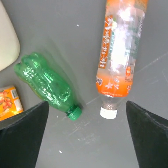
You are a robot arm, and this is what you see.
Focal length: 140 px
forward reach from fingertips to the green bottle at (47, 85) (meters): 0.085
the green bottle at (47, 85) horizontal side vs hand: left
